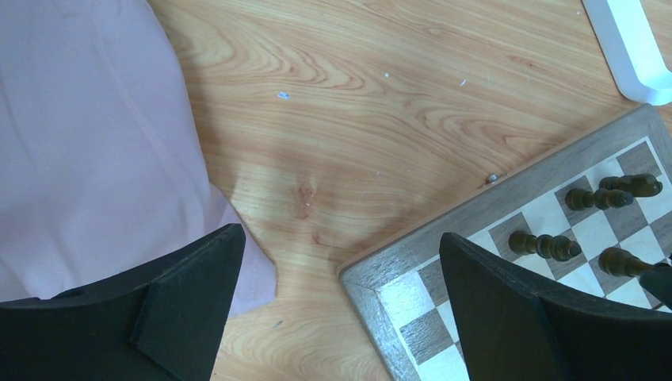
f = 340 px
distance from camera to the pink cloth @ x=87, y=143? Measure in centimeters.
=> 19.1
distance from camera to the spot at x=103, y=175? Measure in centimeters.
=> 19.2
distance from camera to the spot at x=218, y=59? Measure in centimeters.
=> 25.5
